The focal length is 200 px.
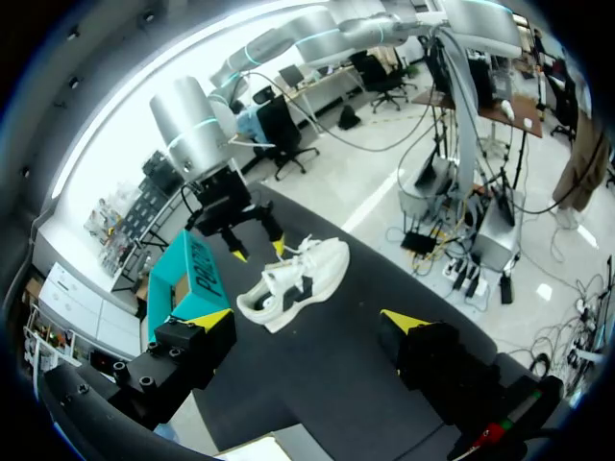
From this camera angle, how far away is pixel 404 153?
177.5cm

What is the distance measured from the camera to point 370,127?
238.7 centimetres

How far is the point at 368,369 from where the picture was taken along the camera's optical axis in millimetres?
316

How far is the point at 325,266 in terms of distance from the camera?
43.1 cm

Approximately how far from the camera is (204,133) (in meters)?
0.250

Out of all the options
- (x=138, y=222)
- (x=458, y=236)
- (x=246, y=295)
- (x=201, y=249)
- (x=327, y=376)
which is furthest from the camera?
(x=138, y=222)

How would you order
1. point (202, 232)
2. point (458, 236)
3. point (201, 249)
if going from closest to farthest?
point (202, 232), point (201, 249), point (458, 236)

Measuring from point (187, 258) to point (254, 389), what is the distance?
1.442 ft

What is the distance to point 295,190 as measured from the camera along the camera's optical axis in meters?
2.221

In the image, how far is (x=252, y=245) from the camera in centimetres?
70.6

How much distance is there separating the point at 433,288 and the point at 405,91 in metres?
3.587

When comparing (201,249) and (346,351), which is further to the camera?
(201,249)

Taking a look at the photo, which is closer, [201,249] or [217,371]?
[217,371]

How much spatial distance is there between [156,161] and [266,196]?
2268mm

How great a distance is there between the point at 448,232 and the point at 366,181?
0.966 m

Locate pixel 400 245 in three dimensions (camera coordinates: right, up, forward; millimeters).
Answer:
(556, -59, 1140)

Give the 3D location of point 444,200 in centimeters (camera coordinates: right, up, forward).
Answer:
(75.1, 19.5, 92.5)

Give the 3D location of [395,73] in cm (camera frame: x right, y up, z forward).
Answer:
(144.6, 268.9, 232.3)

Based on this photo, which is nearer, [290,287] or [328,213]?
[290,287]

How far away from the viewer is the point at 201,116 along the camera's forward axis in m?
0.243

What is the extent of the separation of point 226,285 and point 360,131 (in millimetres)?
2586

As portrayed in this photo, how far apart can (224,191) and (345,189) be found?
1.655 m

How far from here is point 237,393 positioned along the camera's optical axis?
0.383 m
